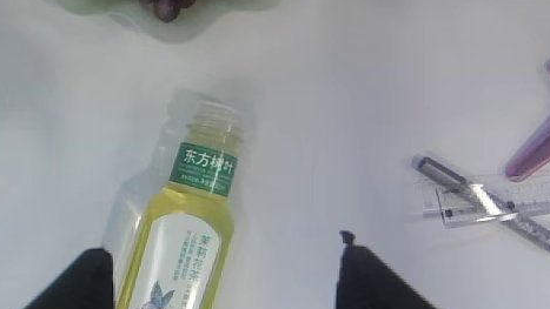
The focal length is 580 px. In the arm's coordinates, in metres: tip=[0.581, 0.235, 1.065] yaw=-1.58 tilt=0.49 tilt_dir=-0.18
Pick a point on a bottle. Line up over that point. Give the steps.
Bottle: at (170, 284)
Where the gripper would land: (185, 232)
Offset right in the image ≈ -0.009 m
Offset up in the image ≈ -0.031 m
Image right, in the arm's axes = (cos(yaw), sin(yaw)) = (cos(-1.58), sin(-1.58)) = (-0.009, -1.000)
Image up, in the arm's axes = (-sin(yaw), cos(yaw)) = (1.000, -0.009)
Move = offset right × image right + offset up × image up = -0.009 × (-0.009, -1.000) + (-0.031) × (1.000, -0.009) = (-0.031, 0.009) m
Target = tip + move = (0.581, 0.235) + (-0.031, 0.009) = (0.550, 0.244) m
Distance to move = √((-0.031)² + 0.009²) = 0.032 m
Lined up before moving (within 0.02 m)? 0.032 ≥ 0.02, so no
